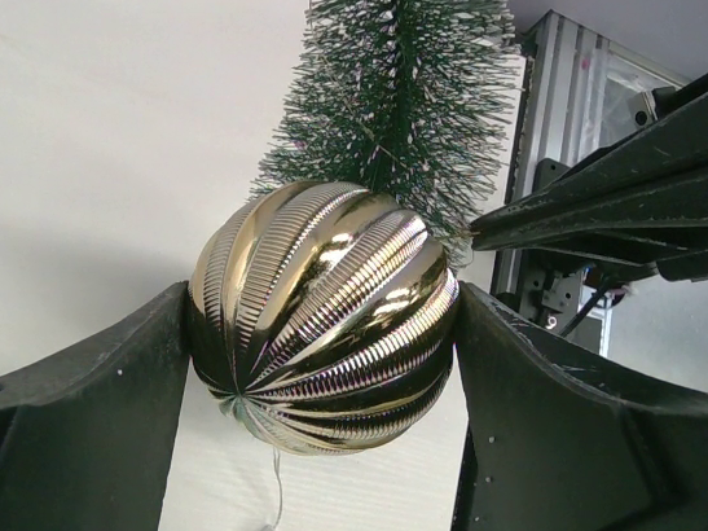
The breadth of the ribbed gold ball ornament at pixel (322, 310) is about 6.8 cm.
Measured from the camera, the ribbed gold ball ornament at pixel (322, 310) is 11.7 cm away.
